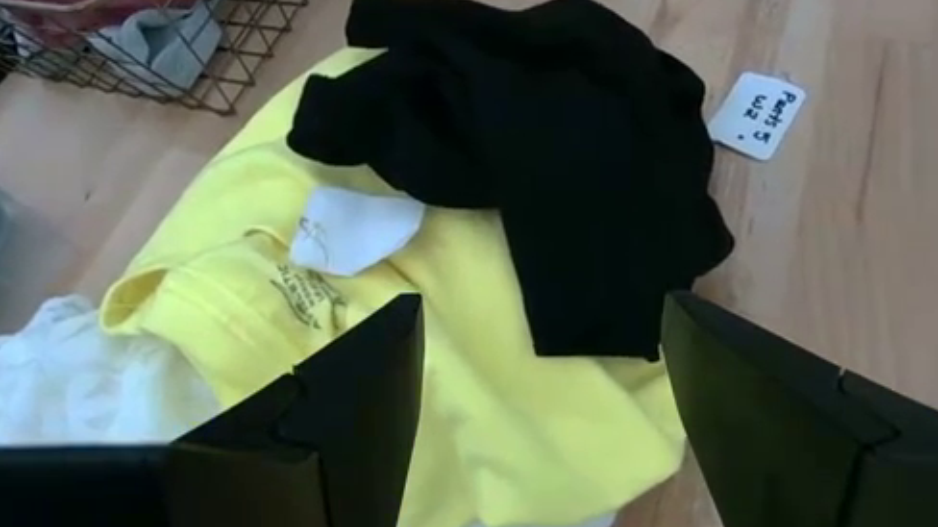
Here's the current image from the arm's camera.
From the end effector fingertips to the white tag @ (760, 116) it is 0.26 m.
